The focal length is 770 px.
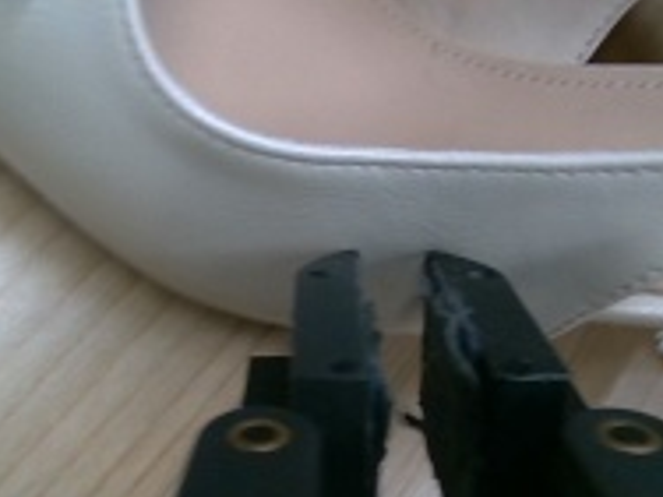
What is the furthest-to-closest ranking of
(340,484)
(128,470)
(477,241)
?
(128,470), (477,241), (340,484)

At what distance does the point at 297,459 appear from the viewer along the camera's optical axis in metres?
0.06

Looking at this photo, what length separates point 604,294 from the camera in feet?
0.31

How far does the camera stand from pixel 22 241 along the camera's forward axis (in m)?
0.12

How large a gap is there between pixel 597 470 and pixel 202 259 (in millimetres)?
53

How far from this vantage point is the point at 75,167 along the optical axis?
8.9cm

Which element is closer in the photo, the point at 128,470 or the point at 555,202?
the point at 555,202

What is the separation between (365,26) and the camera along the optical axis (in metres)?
0.12

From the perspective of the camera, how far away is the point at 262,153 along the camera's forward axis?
0.08 m

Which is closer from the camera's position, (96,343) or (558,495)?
(558,495)

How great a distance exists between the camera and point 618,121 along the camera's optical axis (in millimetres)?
96

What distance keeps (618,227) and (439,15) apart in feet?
0.16

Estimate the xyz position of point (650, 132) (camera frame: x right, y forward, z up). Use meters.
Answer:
(0.038, 0.093, 0.014)

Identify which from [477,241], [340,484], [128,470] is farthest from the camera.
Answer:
[128,470]

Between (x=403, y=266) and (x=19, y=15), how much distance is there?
0.05 meters

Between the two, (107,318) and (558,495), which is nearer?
(558,495)

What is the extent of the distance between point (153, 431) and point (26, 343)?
2.3 centimetres

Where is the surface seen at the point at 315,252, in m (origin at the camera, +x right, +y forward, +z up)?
(-0.002, 0.094, -0.001)

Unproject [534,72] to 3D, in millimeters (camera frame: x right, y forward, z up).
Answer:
(27, 106, 24)

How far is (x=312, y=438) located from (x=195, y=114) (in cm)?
3.8

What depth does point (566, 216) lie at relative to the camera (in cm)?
8.9

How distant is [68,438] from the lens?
11.1 cm

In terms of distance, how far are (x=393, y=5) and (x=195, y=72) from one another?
0.04 meters
